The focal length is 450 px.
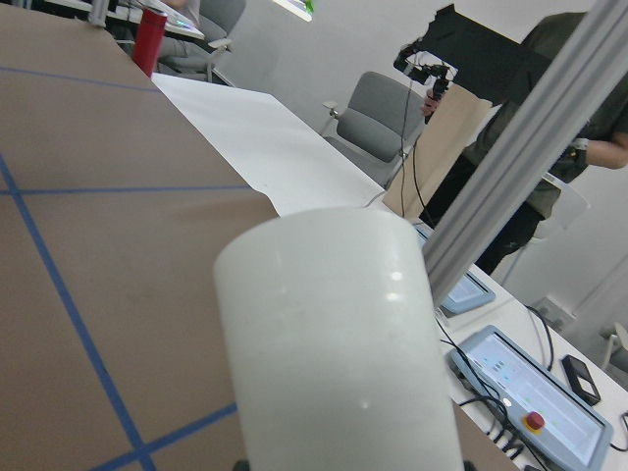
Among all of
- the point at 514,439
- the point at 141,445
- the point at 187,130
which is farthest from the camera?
the point at 187,130

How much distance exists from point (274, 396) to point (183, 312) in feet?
1.51

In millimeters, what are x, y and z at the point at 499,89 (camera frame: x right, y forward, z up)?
(478, 1174, 374)

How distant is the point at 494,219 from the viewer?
54.5 cm

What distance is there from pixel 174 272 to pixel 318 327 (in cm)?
51.9

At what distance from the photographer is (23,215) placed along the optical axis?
1.867ft

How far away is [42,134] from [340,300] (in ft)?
2.54

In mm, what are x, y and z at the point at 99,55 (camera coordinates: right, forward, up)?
(-525, 1103, 435)

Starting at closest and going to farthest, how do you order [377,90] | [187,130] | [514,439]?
[514,439] < [187,130] < [377,90]

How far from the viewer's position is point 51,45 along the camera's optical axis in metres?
1.03

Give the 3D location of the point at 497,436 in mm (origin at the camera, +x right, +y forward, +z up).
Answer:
(298, 743, -332)

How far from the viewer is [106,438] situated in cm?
39.7

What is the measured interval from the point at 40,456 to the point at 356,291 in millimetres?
371

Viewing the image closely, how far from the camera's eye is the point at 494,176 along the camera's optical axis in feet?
1.76

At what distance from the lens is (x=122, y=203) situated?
0.67 metres

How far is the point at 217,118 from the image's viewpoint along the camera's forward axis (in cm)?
138.0

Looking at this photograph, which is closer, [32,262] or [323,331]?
[323,331]

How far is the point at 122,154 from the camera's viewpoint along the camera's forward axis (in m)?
0.78

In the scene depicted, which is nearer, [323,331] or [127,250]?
[323,331]

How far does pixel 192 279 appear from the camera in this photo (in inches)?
23.86

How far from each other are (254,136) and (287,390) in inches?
52.26

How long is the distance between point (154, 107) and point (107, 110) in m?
0.12
